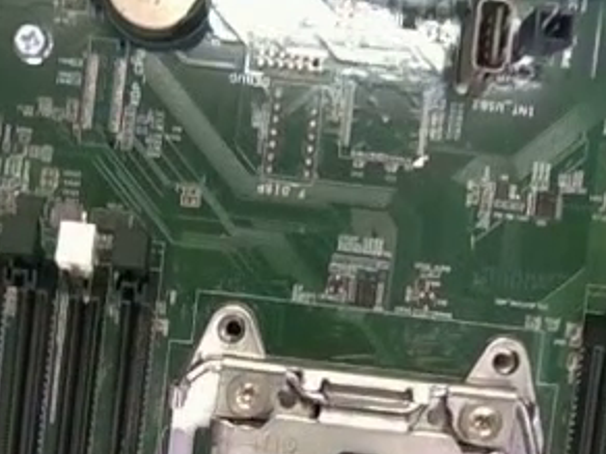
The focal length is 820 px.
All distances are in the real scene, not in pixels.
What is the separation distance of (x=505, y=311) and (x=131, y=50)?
0.306 feet

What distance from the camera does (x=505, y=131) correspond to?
0.173 m

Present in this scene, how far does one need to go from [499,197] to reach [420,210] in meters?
0.017

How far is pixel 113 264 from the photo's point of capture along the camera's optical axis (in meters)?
0.150

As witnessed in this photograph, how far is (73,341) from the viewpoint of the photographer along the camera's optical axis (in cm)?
16.2

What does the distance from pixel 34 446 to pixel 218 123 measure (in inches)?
2.99

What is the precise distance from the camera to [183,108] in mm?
171

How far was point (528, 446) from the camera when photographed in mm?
165

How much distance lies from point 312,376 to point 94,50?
79mm

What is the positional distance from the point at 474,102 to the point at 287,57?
0.129 feet

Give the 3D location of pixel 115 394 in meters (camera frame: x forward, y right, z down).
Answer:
(0.163, -0.038, 0.034)

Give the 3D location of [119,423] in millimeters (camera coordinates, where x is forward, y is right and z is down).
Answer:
(163, -37, 40)

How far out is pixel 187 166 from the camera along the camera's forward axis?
17.0 centimetres

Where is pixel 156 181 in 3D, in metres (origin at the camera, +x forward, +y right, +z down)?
(0.169, -0.030, -0.009)

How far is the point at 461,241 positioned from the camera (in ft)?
0.560

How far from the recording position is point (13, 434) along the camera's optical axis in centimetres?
16.1

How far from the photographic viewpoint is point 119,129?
170 mm
